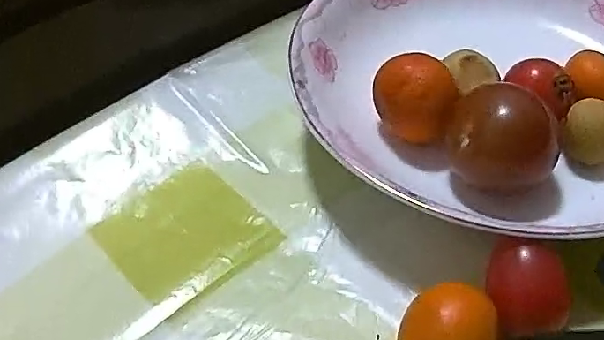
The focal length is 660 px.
Input: Would a line sliding down from the top of the photo reach the large dark red tomato near (503, 137) before the orange fruit near (448, 336)?
Output: Yes
Input: Should the camera pan right to bring the orange fruit near (448, 336) to the centre of the shot?
Output: Yes
Input: Would the large dark red tomato near (503, 137) be in the half of this photo touching the neighbouring image if the neighbour went on the left?
Output: No
Input: If y increases upward from the bottom of the image, is the y of the large dark red tomato near (503, 137) minus the y of the orange fruit near (448, 336) positive or negative?
Output: Positive
